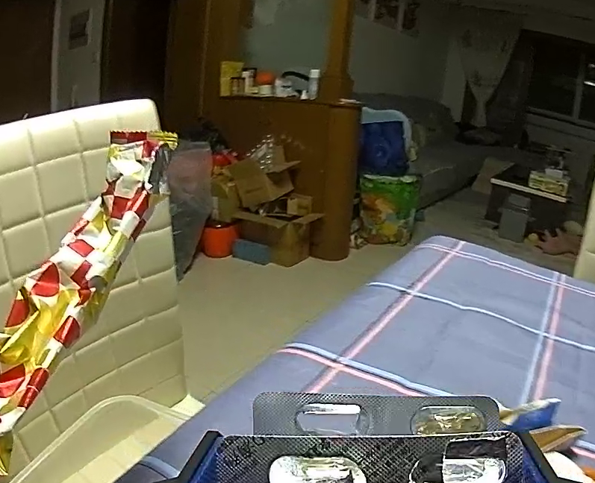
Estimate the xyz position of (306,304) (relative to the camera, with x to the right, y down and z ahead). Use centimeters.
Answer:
(4.1, 28.9, 210.7)

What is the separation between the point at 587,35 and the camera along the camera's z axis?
4546mm

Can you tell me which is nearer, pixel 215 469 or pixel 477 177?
pixel 215 469

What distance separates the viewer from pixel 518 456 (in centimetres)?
8.8

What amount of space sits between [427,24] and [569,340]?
5.351m

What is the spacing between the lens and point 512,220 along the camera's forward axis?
3.146 meters

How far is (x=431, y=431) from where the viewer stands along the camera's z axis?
11.2cm

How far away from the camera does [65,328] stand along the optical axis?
167 millimetres

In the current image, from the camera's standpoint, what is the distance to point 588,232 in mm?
672

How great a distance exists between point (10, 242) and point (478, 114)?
19.916ft

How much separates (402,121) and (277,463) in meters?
2.970

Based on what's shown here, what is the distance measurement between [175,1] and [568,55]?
4.763m

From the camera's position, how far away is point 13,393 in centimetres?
14.4

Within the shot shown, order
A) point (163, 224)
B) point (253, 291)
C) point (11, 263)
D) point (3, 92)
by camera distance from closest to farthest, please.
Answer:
point (11, 263) < point (163, 224) < point (253, 291) < point (3, 92)

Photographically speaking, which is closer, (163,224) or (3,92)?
(163,224)

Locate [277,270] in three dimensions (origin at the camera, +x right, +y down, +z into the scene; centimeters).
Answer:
(-10.7, 15.0, 244.7)

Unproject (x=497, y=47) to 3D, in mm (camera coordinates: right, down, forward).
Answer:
(2468, -2671, 5269)

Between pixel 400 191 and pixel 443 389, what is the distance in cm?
251.7

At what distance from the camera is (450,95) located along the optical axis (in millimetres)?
5776

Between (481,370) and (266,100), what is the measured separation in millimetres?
2389

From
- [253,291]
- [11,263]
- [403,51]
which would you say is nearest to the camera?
[11,263]

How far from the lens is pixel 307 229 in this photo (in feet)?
8.372
